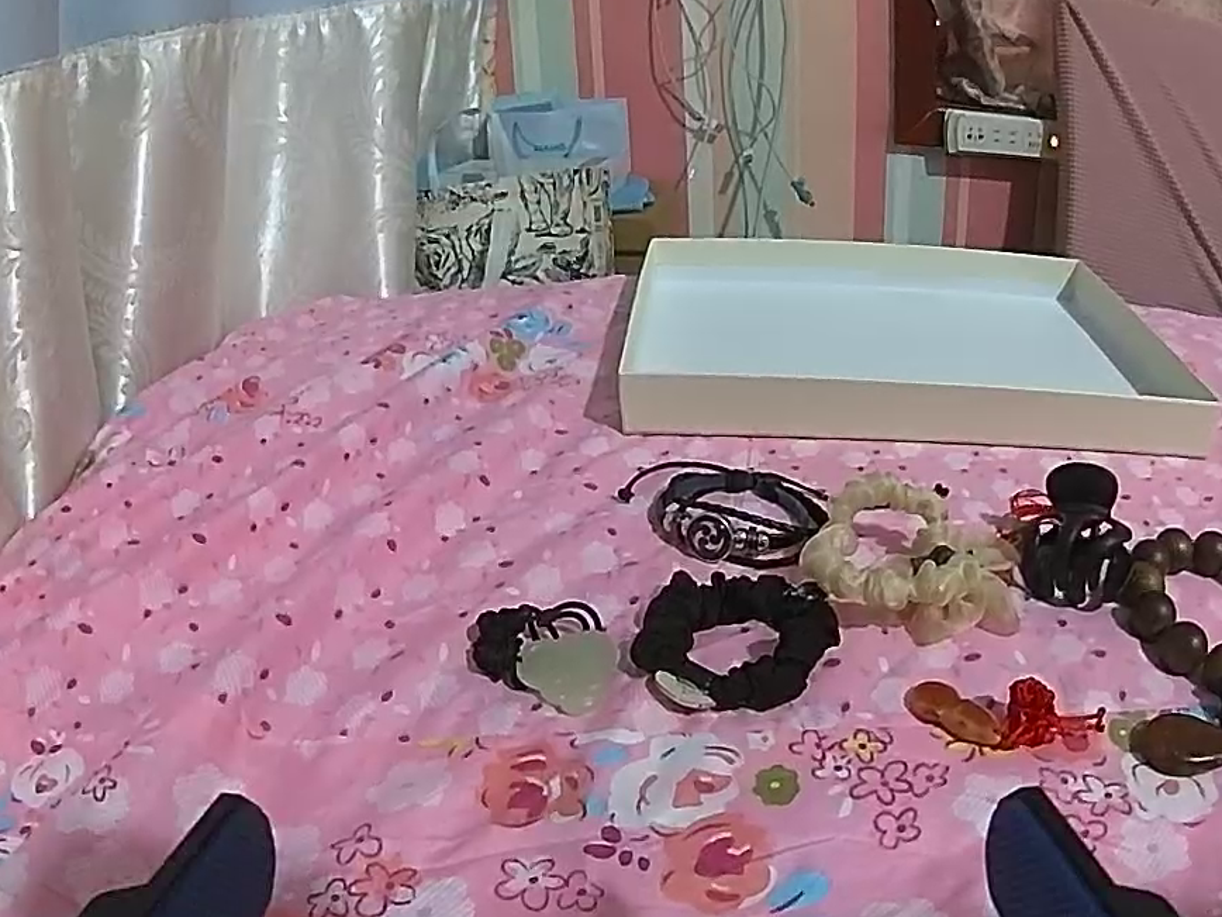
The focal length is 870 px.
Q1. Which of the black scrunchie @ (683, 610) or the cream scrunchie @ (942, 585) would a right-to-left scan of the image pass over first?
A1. the cream scrunchie

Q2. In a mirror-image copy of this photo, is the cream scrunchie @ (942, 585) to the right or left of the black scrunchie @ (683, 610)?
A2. left

